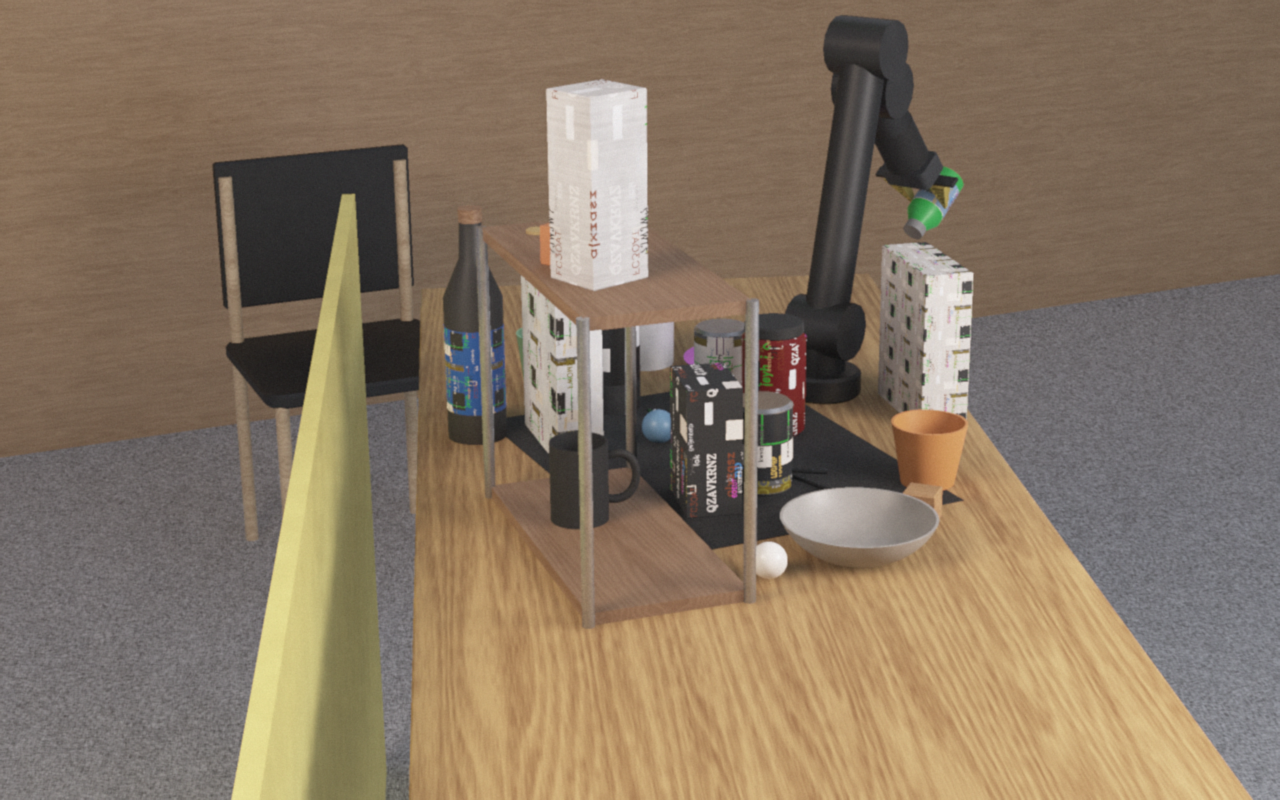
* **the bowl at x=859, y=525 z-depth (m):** 2.37
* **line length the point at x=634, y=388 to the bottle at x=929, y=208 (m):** 0.67
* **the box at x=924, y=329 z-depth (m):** 2.64
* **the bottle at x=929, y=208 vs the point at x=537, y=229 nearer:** point at x=537, y=229
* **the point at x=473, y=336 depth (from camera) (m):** 2.61
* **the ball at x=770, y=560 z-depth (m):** 2.23
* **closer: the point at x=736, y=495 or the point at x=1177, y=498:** point at x=736, y=495
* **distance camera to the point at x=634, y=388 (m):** 2.50
